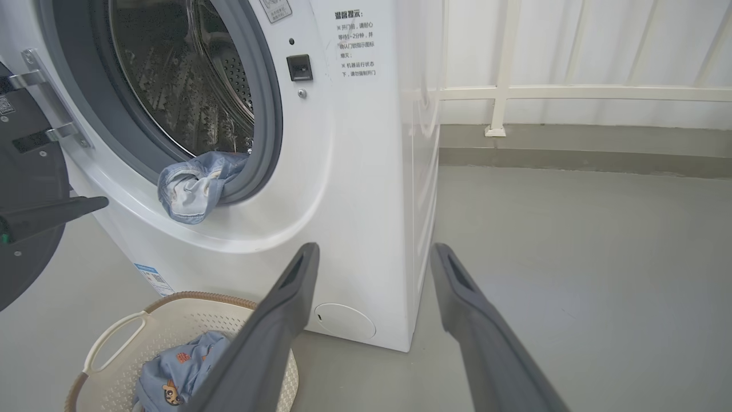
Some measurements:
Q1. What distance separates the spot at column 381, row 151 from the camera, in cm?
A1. ~24.5 centimeters.

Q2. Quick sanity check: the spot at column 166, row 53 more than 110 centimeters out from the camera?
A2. No.

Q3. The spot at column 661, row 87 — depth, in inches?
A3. ~29.3 inches.

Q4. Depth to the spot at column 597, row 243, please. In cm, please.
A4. ~59.1 centimeters.

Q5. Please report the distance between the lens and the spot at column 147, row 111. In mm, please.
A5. ~420 millimeters.

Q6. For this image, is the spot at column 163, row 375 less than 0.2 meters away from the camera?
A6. No.

